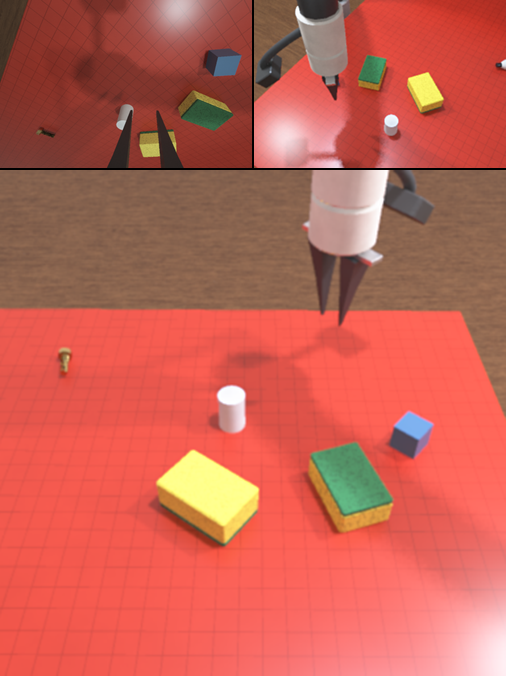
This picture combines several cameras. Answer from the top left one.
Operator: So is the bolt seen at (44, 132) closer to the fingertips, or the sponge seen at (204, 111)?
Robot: the sponge
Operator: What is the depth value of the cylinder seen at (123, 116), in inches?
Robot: ~10.4 inches
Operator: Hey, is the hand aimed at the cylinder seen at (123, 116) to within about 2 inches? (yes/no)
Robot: no
